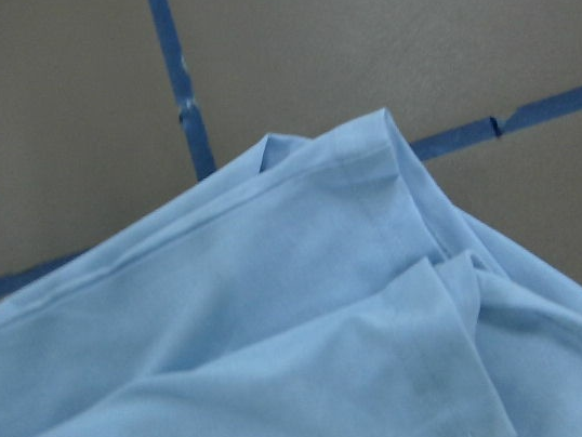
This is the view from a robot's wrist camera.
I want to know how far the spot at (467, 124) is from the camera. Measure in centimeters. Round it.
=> 22
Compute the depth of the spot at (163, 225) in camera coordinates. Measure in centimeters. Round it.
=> 22
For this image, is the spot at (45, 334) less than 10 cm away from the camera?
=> no
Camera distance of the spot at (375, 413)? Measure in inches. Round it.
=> 8
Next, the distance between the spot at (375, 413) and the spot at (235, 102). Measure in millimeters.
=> 150
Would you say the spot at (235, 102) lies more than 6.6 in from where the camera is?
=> yes
